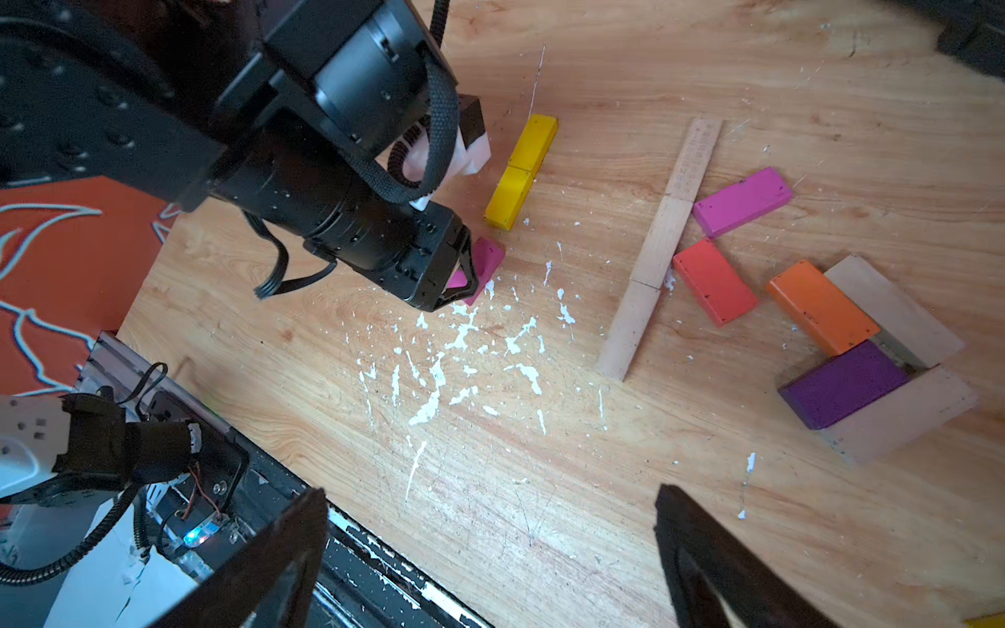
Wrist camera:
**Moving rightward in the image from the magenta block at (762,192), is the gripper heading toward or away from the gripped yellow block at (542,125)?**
Away from.

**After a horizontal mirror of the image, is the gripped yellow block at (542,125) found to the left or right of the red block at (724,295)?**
Right.

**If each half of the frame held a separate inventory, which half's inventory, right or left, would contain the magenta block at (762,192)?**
Right.

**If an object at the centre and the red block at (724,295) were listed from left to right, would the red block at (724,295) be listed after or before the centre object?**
After.

